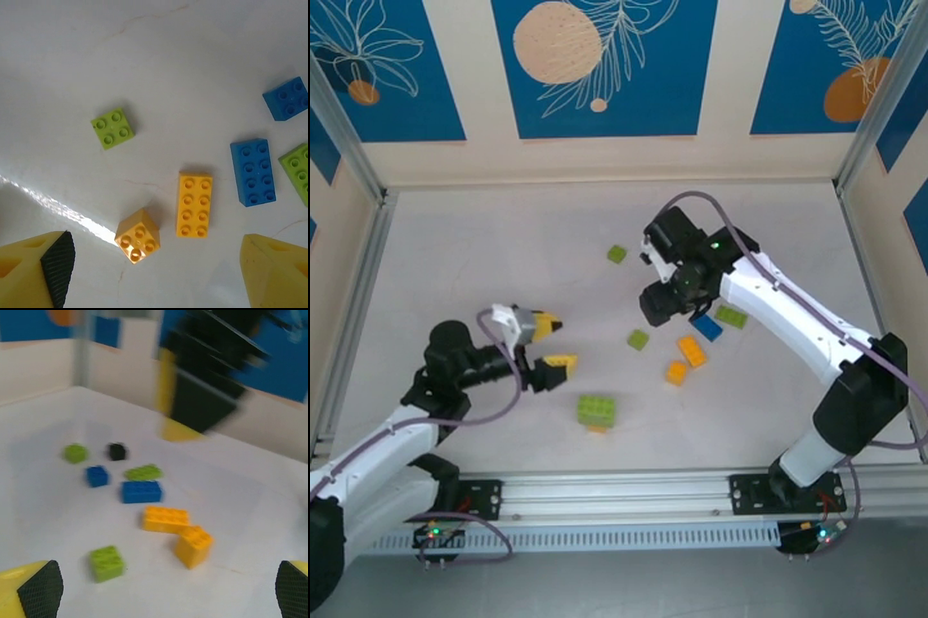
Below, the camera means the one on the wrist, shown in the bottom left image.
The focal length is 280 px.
Please work out how wide the tiny black brick located at (118, 450) is.
40 mm, roughly.
Which object has the greater depth, the tiny black brick located at (118, 450) or the small green brick located at (107, 562)?
It would be the tiny black brick.
